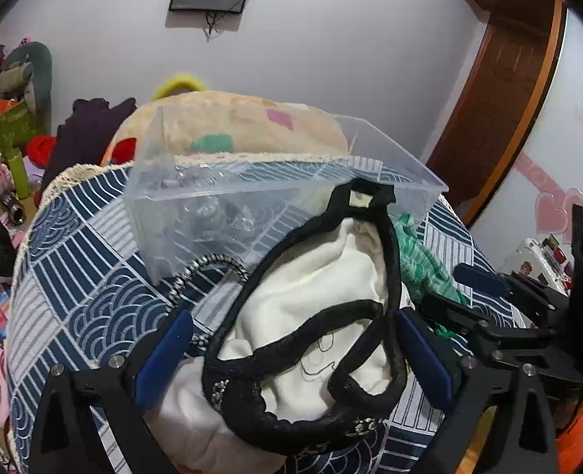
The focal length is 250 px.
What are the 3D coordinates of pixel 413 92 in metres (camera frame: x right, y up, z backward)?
(0.976, 1.166, -1.555)

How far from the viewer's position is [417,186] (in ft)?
0.59

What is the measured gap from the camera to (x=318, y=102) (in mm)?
1471

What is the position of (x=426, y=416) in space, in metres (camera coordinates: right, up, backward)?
(0.092, -0.122, -0.115)

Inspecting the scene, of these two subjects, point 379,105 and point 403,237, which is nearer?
point 403,237

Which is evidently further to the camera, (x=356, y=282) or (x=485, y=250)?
(x=485, y=250)

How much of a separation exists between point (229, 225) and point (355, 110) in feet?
5.86

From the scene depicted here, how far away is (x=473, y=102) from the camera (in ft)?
4.68

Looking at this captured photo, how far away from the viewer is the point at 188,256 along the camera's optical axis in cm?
15.1

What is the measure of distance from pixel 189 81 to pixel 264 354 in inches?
58.65

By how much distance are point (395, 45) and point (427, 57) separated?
0.35m

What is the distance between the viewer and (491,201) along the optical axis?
1.01 m

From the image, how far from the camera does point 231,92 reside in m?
1.26

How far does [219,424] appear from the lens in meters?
0.07

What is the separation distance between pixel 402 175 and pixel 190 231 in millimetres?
222

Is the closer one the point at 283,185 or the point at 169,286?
the point at 283,185

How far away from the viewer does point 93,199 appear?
194mm
